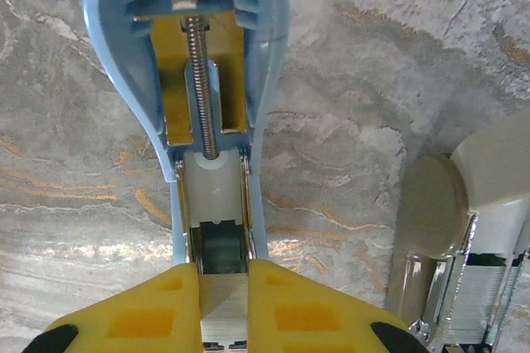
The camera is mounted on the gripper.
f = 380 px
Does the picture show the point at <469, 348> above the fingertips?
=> No.
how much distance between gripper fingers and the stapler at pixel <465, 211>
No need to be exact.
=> 57 millimeters, roughly.
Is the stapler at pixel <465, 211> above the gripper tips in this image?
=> Yes.
